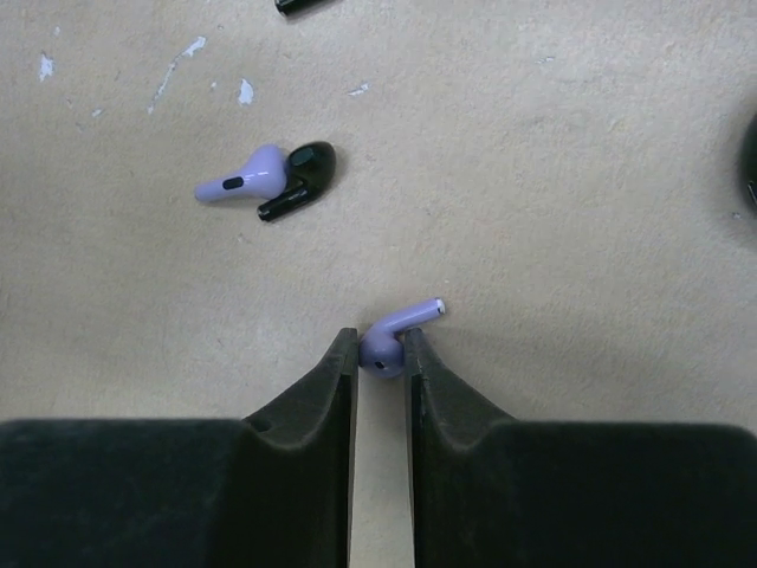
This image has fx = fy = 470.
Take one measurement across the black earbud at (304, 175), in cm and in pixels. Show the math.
True span ≈ 2.8 cm
Edges: (281, 216), (325, 142)
Span in pixels = √((325 − 281)² + (216 − 142)²) = 86 px
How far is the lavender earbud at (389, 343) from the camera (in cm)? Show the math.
True span ≈ 2.7 cm
Edges: (369, 372), (419, 303)
Span in pixels = √((419 − 369)² + (372 − 303)²) = 85 px
Depth = focal length × true span ÷ span in pixels = 470 × 2.7 ÷ 85 = 14.9 cm
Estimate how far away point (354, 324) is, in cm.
15.5
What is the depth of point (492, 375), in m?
0.152
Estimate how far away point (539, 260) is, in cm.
14.4
